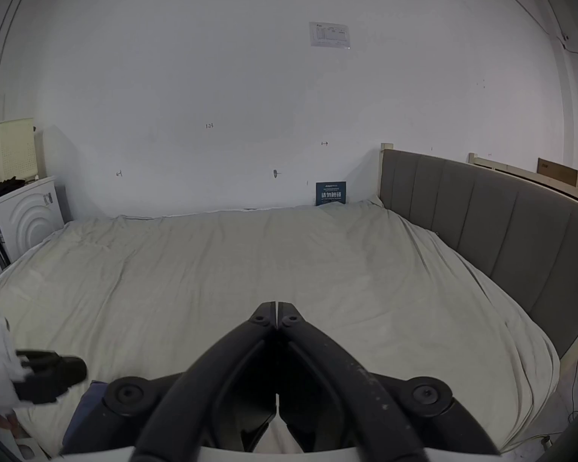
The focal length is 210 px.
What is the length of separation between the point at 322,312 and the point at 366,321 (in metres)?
0.098

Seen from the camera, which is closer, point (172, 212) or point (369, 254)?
point (369, 254)

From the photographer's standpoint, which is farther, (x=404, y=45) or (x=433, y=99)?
(x=433, y=99)

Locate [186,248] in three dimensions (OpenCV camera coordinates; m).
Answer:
(-0.372, 0.070, 0.726)

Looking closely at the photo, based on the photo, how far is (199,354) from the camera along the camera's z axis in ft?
1.153

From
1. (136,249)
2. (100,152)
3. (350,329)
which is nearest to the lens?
(350,329)

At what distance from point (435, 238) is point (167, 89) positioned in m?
1.437

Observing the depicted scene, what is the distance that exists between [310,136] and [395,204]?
563 mm

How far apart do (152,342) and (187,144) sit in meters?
1.004

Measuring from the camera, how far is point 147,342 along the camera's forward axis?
1.157 ft

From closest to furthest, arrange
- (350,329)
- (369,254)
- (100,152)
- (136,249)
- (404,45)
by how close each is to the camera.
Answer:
(350,329) → (369,254) → (136,249) → (404,45) → (100,152)

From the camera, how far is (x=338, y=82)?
95.0 cm

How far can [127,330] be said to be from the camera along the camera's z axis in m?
0.366

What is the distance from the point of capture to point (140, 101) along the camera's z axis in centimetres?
87.1

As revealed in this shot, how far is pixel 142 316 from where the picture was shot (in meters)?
0.413

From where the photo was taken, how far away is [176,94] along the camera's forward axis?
0.892m

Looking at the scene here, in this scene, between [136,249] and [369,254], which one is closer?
[369,254]

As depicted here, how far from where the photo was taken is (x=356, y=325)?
1.363ft

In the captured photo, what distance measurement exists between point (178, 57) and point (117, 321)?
4.114 ft

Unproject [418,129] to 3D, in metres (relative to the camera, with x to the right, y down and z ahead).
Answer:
(0.815, -0.614, 1.080)

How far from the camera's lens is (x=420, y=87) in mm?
965

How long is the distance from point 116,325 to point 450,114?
1939mm

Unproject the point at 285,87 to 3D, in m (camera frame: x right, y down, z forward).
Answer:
(-0.012, -0.742, 0.944)
